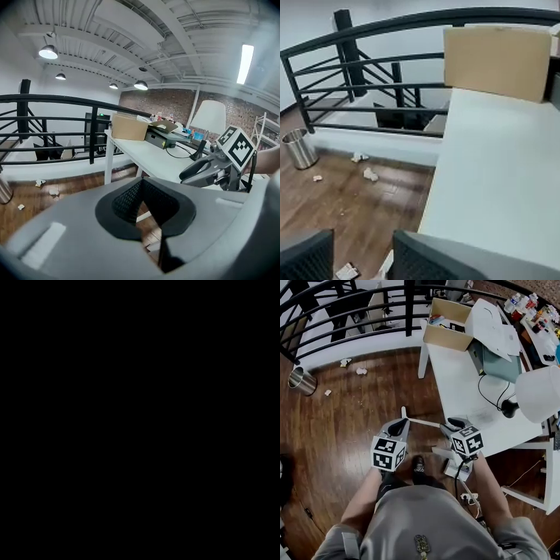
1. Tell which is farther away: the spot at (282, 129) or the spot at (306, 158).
the spot at (282, 129)
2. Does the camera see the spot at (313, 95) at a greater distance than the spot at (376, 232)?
yes
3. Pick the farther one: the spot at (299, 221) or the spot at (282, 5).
the spot at (282, 5)
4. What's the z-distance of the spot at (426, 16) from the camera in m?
0.86 meters
